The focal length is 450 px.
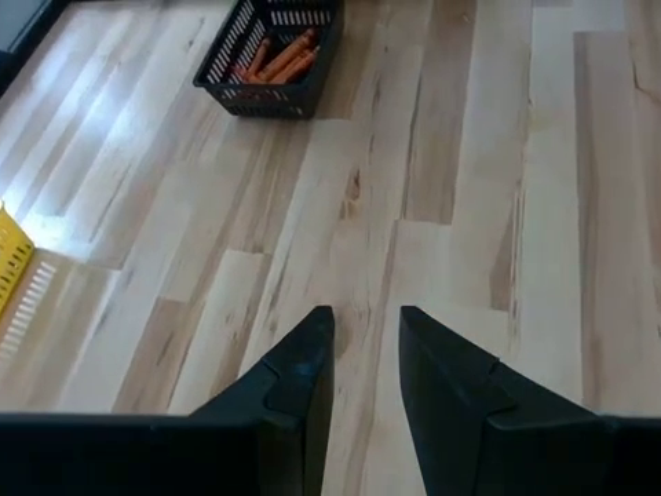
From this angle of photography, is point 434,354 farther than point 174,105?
No

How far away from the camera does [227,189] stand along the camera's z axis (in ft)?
1.307

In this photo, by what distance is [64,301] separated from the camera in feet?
1.228

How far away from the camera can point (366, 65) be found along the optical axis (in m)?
0.441

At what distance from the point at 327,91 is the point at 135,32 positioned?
28.7cm

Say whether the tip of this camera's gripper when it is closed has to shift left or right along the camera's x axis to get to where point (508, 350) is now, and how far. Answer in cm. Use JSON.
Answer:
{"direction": "right", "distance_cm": 10.6}

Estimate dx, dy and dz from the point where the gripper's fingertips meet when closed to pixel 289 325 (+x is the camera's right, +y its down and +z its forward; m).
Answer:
(-0.039, 0.037, 0.216)

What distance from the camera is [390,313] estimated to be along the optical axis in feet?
1.033

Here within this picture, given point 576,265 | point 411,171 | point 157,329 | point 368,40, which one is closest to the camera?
point 576,265

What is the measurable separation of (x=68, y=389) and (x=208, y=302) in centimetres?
12.4

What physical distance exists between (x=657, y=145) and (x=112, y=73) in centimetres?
54.9

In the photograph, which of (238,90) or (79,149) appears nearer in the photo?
(238,90)

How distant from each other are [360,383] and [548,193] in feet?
0.655

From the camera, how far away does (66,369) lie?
34.3 centimetres

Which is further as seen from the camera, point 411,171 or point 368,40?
point 368,40

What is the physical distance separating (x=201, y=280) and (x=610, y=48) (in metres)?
0.407

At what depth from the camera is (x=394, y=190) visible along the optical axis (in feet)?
1.193

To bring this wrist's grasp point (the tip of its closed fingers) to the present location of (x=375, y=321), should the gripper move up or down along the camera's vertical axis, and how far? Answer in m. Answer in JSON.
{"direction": "down", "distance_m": 0.032}

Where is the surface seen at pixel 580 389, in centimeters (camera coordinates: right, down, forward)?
(15.2, 8.6, 26.9)

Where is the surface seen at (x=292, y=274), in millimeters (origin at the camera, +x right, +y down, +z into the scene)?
(-29, 21, 345)

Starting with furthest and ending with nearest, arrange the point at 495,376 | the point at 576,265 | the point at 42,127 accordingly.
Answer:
the point at 42,127 → the point at 576,265 → the point at 495,376

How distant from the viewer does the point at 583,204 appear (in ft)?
1.070

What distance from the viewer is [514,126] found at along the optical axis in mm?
371

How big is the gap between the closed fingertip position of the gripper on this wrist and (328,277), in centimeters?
22.8

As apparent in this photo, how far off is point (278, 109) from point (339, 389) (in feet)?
0.835

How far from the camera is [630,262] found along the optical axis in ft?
0.983

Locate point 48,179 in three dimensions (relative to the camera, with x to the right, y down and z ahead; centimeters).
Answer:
(-28.8, -7.0, 45.1)
